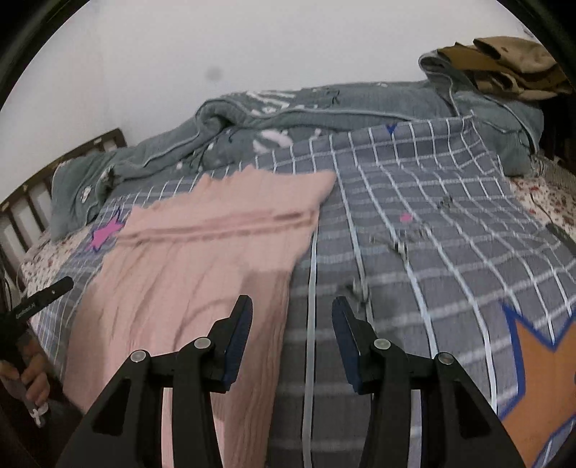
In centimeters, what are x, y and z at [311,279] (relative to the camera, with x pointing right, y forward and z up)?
(1.6, 18.4, -2.9)

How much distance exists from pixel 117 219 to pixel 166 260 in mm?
368

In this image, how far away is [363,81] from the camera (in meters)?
0.612

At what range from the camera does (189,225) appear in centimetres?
28.8

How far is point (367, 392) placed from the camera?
0.063m

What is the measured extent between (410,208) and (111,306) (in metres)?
0.388

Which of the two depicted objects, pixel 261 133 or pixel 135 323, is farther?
pixel 261 133

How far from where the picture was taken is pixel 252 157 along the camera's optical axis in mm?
476

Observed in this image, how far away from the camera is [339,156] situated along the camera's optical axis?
413 millimetres

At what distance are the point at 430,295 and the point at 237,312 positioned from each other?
0.134m

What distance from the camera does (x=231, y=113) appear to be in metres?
0.468

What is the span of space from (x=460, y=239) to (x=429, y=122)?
0.957 feet

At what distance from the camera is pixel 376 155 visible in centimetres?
39.0

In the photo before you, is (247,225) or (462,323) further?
(247,225)

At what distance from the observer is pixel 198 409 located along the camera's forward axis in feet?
0.148

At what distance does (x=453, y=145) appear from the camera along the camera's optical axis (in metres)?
0.331

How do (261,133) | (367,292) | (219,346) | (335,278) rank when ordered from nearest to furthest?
(219,346)
(367,292)
(335,278)
(261,133)

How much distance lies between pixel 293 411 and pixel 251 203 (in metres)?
0.258

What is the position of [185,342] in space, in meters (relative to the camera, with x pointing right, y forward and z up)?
(-0.082, 0.145, -0.074)

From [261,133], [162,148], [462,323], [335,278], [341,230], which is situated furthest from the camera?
[162,148]

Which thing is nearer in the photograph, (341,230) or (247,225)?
(341,230)

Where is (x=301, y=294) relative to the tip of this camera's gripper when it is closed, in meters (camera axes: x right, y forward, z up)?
(0.006, 0.044, -0.002)

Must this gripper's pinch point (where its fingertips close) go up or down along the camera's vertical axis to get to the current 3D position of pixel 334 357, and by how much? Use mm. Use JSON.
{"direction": "down", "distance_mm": 35}

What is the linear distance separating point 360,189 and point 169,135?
2.043ft

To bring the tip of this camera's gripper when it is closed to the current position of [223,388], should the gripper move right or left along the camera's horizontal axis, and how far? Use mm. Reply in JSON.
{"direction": "left", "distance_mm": 25}

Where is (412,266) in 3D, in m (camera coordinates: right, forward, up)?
(0.101, 0.166, -0.018)

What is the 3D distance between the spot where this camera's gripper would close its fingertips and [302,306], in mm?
36
